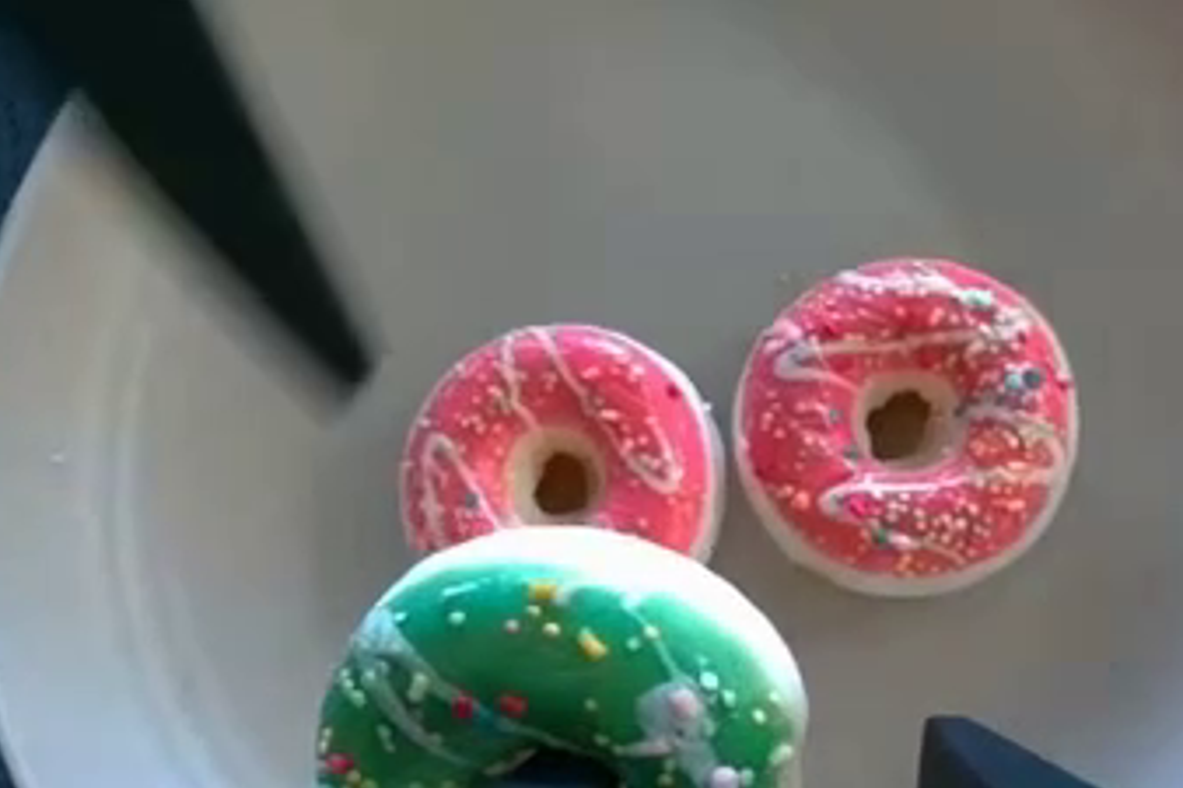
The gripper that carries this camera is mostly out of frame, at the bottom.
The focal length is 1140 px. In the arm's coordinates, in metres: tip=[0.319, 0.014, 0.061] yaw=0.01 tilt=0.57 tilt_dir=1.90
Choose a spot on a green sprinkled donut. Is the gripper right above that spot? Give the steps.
Green sprinkled donut: at (554, 726)
Where the gripper would land: (791, 758)
Gap right in the image ≈ -0.017 m
Gap up in the image ≈ 0.002 m
Image right, in the arm's axes = (cos(yaw), sin(yaw)) = (cos(0.01), sin(0.01)) = (1.000, 0.010)
Image up, in the arm's axes = (-sin(yaw), cos(yaw)) = (-0.010, 1.000)
Move = gap right · image right + gap up · image up = -0.017 · (1.000, 0.010) + 0.002 · (-0.010, 1.000) = (-0.017, 0.002) m
New position = tip + move = (0.319, 0.014) + (-0.017, 0.002) = (0.302, 0.016) m
Length of the move = √((-0.017)² + 0.002²) = 0.017 m
Lined up (within 0.02 m)? 0.017 < 0.02, so yes
